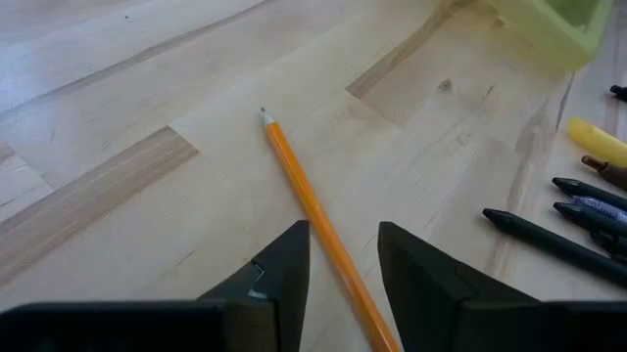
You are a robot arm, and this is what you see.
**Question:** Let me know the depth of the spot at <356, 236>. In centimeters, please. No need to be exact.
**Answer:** 15 cm.

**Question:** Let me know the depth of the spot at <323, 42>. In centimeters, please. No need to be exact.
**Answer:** 22 cm.

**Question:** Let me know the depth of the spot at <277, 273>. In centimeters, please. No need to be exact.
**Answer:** 7 cm.

